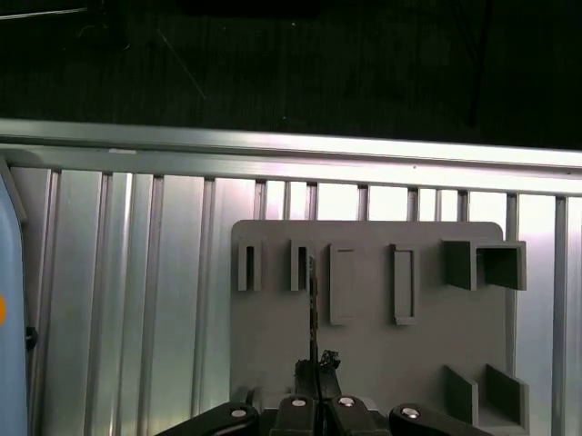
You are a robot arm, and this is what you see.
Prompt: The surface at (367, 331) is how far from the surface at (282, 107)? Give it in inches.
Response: That's roughly 36.5 inches.

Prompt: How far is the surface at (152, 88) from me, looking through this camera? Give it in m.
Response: I'd say 1.084 metres.

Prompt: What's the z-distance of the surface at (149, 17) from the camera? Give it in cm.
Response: Somewhere near 108.8 centimetres.

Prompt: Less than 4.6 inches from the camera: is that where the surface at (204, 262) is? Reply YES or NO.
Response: NO

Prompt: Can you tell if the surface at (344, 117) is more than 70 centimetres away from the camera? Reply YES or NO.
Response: YES

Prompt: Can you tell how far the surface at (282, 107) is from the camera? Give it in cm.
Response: The depth is 108.8 centimetres.

